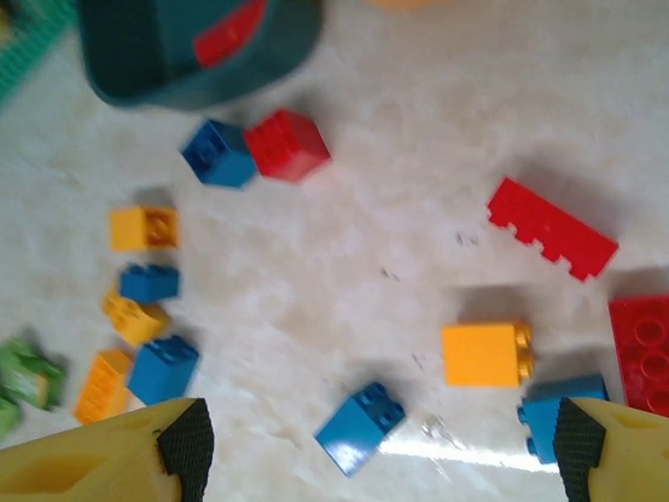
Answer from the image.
Nudging the yellow square brick at x=484, y=352 so it sits nearer the image's vertical centre line means moving it which way, left or right? Format: JSON
=> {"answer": "left"}
If I add a logo on one half, which half keeps it off the flat red plate at x=653, y=340, right or left? Format: JSON
=> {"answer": "left"}
Left or right: which direction should I push the flat red plate at x=653, y=340 to widen its gap from the photo's centre line? Format: JSON
=> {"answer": "right"}
